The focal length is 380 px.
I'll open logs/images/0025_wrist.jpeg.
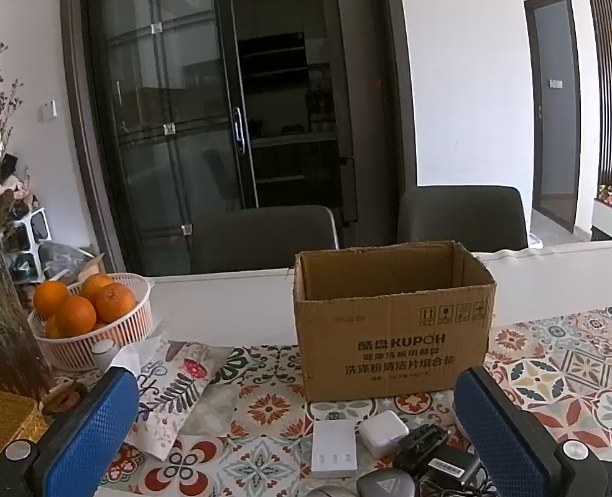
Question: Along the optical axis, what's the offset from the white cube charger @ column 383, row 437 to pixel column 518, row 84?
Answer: about 1.040 m

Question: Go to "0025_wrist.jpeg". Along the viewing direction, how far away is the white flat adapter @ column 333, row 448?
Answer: about 0.368 m

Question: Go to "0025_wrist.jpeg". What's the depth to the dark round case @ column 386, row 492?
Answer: about 0.296 m

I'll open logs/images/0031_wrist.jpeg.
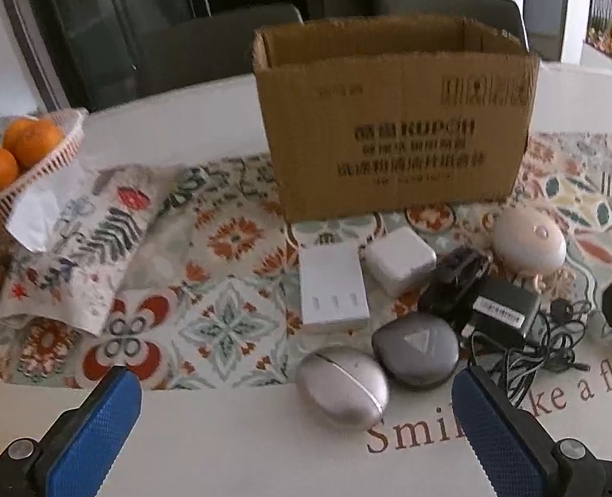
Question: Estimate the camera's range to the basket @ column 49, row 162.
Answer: about 0.395 m

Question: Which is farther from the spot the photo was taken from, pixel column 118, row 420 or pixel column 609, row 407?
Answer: pixel column 609, row 407

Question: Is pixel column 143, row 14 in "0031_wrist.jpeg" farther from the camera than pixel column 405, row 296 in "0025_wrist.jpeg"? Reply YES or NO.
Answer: YES

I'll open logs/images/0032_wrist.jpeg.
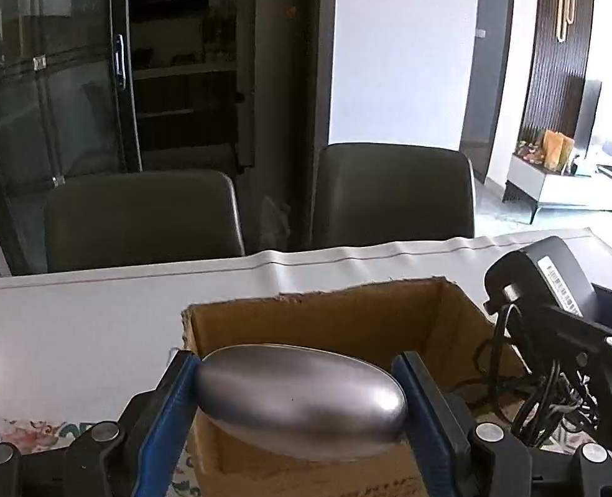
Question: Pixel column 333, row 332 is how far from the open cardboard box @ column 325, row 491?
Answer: about 0.147 m

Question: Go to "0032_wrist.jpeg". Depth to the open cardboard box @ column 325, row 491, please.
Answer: about 0.202 m

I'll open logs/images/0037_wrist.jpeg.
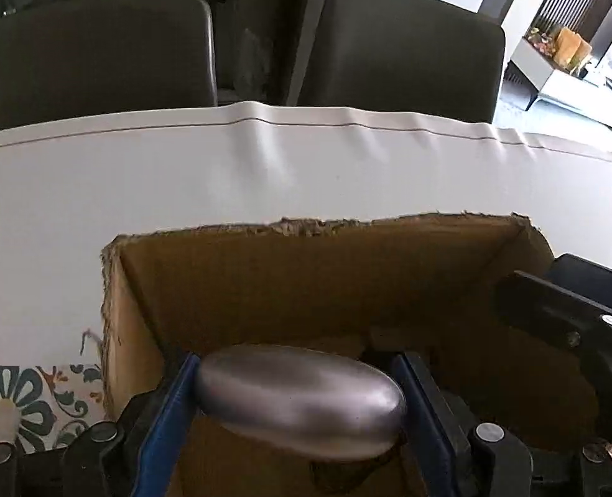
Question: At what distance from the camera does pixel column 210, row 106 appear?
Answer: about 0.447 m

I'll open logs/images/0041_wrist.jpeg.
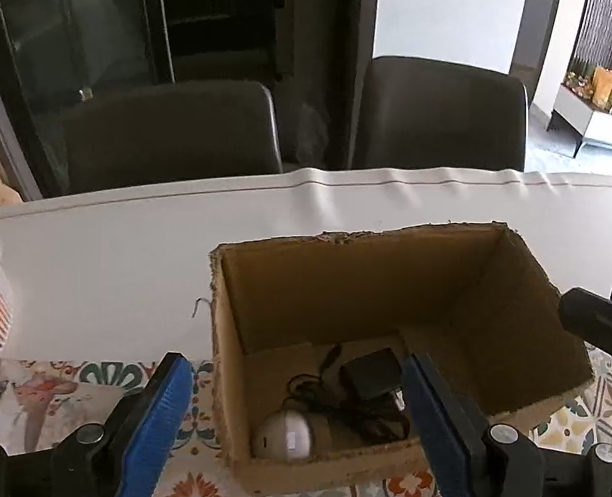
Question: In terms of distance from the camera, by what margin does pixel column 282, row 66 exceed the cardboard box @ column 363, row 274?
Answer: about 1.162 m

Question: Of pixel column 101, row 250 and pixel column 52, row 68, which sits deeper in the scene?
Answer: pixel column 52, row 68

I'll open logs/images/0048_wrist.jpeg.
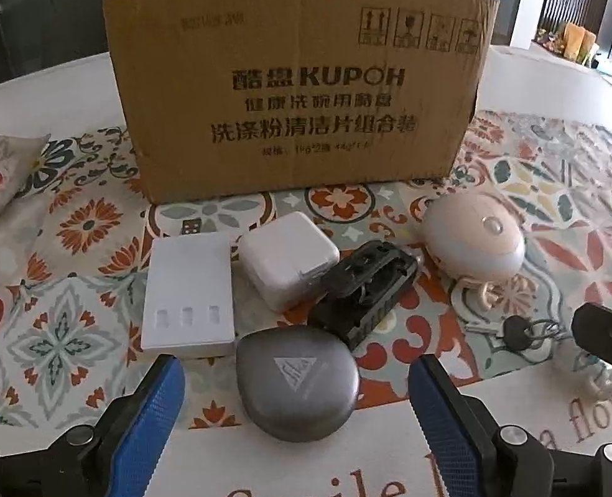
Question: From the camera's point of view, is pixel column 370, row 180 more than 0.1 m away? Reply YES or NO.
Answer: YES

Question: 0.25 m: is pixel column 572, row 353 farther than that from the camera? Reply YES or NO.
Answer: NO

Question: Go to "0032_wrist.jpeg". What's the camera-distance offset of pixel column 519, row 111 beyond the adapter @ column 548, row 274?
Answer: about 2.226 m

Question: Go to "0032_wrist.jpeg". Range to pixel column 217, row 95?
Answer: about 2.890 m

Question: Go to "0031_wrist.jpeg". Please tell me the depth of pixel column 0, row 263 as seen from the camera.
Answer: about 0.339 m

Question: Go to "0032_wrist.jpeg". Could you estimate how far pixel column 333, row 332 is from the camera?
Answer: about 0.326 m

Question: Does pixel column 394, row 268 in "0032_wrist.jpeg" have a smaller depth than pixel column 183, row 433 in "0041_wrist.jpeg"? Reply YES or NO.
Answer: NO

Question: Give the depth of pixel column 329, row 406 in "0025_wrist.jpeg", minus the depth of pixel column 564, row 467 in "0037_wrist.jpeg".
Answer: 0.388 m

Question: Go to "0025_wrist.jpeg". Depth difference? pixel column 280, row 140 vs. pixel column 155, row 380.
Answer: about 2.920 m

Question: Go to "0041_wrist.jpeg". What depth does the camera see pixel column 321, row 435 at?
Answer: about 0.287 m

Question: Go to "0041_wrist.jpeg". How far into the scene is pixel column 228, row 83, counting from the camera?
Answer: about 0.543 m

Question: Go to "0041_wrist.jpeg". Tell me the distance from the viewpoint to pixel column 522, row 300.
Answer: about 0.265 m

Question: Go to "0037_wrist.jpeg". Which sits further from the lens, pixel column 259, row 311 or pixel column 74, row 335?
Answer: pixel column 74, row 335

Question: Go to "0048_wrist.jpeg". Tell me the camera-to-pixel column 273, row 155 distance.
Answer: about 0.239 m

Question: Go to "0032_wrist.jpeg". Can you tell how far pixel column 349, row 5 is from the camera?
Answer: about 1.122 m

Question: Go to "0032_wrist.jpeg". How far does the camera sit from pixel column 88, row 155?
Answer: about 1.290 m

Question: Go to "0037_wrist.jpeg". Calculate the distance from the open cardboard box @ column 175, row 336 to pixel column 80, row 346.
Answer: about 0.098 m

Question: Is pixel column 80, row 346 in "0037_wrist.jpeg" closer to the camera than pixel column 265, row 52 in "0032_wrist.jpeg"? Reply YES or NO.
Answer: YES

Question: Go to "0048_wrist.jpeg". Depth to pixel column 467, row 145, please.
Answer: about 0.329 m

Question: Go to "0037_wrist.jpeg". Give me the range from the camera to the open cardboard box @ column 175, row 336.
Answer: about 0.225 m

